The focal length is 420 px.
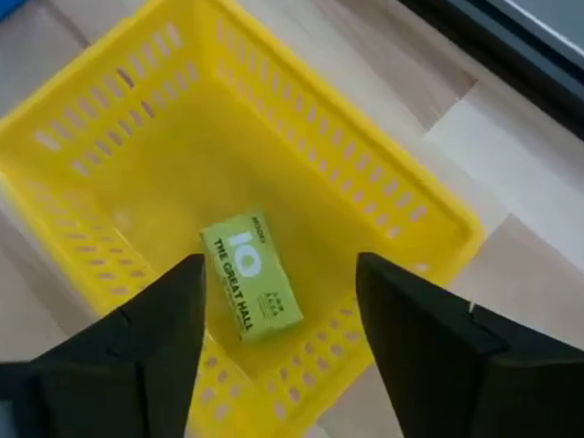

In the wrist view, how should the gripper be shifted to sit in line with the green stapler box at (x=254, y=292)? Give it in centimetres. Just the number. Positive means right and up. (-1.0, -3.9)
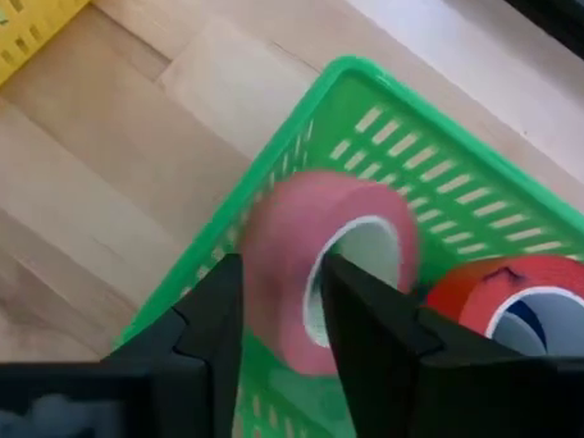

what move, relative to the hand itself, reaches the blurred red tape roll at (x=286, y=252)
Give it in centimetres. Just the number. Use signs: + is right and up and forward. (-0.1, 0.4, 0.6)
